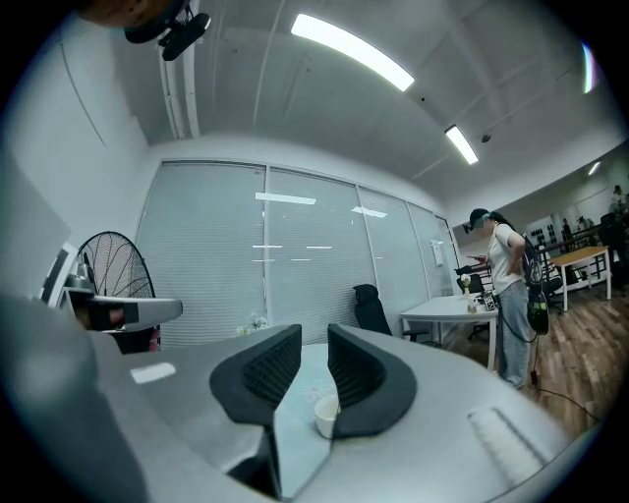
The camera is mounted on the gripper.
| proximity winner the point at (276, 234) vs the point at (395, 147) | the point at (276, 234) |
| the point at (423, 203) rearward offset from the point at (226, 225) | 4.6 feet |
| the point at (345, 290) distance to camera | 4.3 feet |
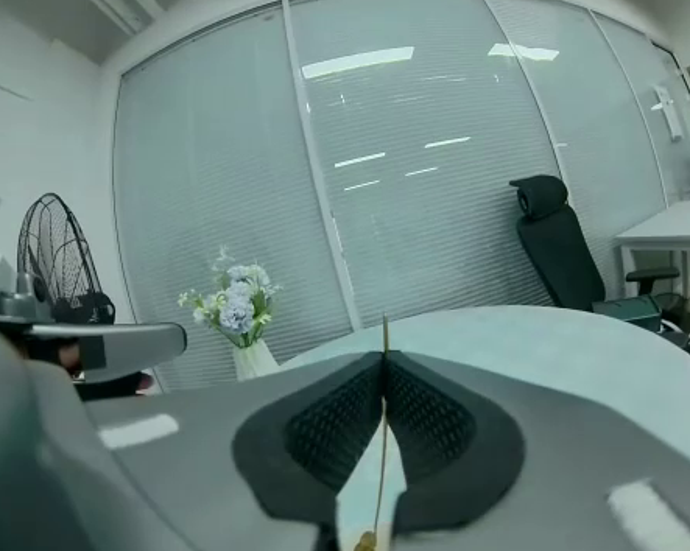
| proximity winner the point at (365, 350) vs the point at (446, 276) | the point at (365, 350) |
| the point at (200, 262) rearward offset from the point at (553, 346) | 1.9 feet |
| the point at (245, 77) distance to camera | 2.7 feet |
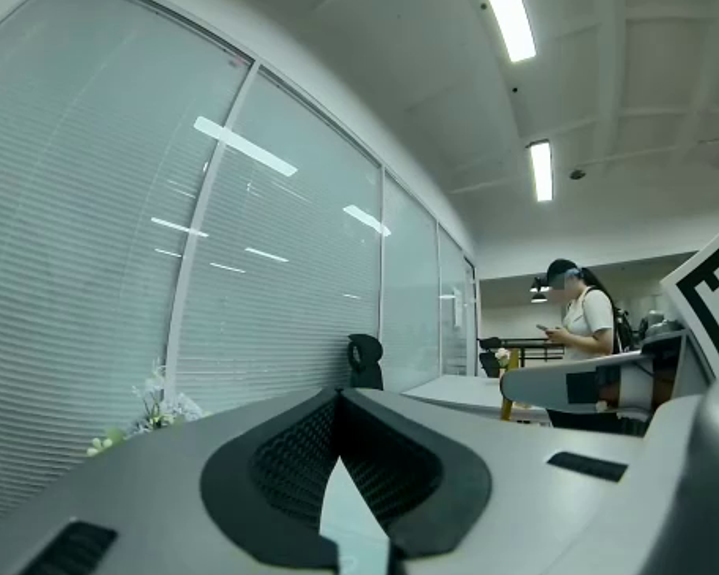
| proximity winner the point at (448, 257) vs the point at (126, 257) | the point at (126, 257) |
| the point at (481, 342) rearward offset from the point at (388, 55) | 3.2 feet |
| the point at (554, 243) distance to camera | 10.9 feet |
